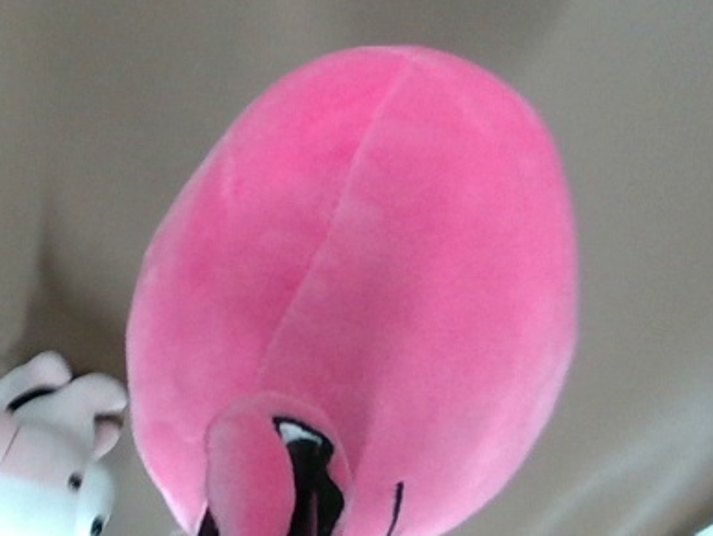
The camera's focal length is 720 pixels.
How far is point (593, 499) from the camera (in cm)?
59.7
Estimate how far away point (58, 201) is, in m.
0.551
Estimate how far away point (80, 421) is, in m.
0.579
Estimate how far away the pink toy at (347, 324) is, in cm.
19.2
